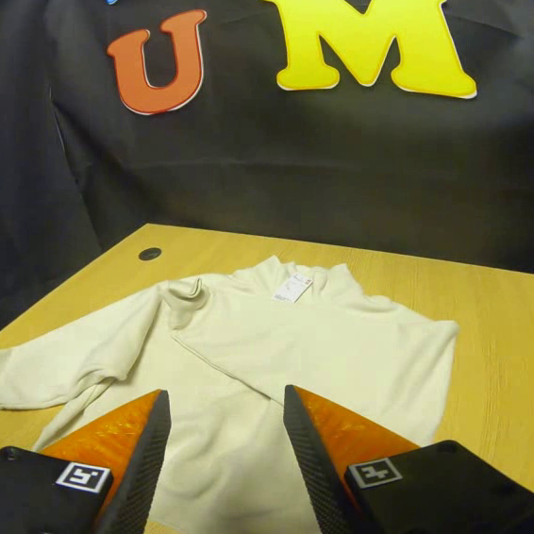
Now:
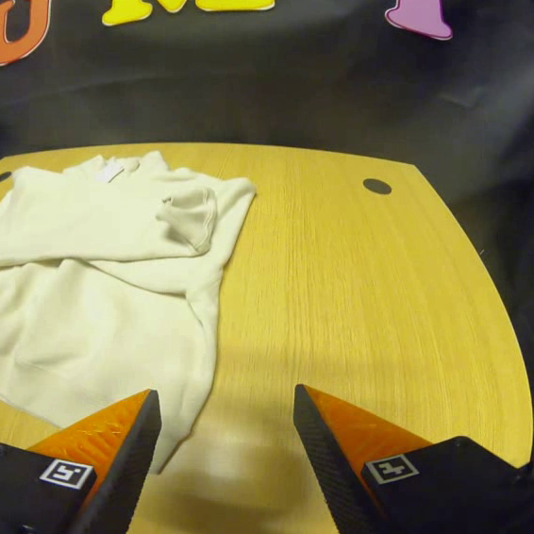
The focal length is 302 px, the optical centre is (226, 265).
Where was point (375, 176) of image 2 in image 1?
out of view
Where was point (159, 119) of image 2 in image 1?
[342, 216]
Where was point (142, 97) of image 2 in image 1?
[325, 188]
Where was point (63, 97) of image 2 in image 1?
[227, 172]
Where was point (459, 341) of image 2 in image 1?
out of view
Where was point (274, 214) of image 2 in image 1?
[475, 360]
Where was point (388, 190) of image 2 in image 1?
out of view
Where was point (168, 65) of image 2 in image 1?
[357, 154]
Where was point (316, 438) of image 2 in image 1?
on the gripper
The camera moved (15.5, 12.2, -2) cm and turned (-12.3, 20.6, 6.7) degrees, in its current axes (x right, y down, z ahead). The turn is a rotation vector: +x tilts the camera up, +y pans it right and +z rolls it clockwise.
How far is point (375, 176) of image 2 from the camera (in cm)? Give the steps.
Match in image 1: out of view, so can't triangulate
Depth ≈ 52.2 cm
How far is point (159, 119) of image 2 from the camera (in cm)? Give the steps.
Match in image 1: (342, 216)
Lens distortion: too large to triangulate
Depth ≈ 60.9 cm
